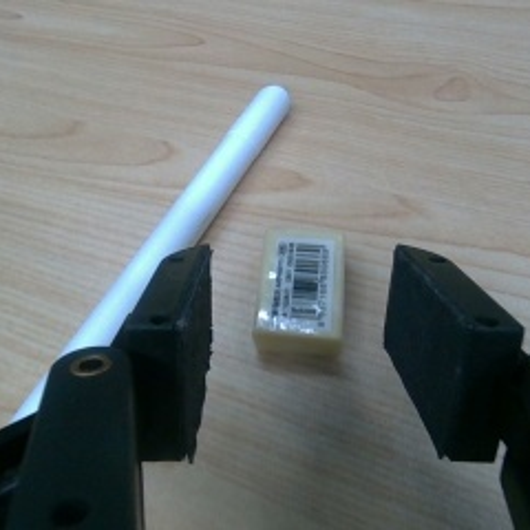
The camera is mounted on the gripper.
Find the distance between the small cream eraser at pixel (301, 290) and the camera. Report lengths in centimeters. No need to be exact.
around 12 cm
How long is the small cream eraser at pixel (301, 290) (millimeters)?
around 34 mm
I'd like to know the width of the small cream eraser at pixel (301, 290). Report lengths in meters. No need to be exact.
around 0.02 m
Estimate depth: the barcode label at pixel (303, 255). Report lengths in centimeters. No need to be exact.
around 13 cm
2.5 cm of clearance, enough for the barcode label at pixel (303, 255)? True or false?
true
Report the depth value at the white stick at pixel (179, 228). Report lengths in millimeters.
around 142 mm
